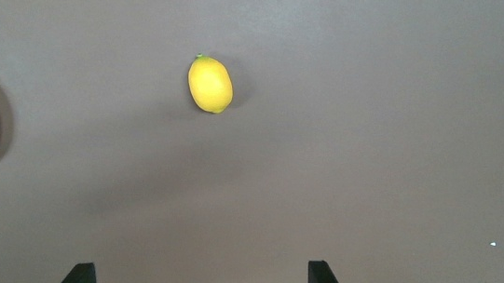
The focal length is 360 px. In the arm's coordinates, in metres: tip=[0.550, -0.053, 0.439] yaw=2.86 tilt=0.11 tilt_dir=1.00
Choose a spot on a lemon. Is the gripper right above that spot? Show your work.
Lemon: pixel (211, 87)
Going straight down, the gripper lands at: (225, 114)
Gap right in the image ≈ -0.019 m
Gap up in the image ≈ 0.049 m
Image right, in the arm's axes = (cos(yaw), sin(yaw)) = (cos(2.86), sin(2.86)) = (-0.961, 0.278)
Image up, in the arm's axes = (-sin(yaw), cos(yaw)) = (-0.278, -0.961)
Move = gap right × image right + gap up × image up = -0.019 × (-0.961, 0.278) + 0.049 × (-0.278, -0.961) = (0.005, -0.052) m
New position = tip + move = (0.550, -0.053) + (0.005, -0.052) = (0.555, -0.105) m
Distance to move = √(0.005² + (-0.052)²) = 0.052 m
Lined up (within 0.02 m)? 0.052 ≥ 0.02, so no
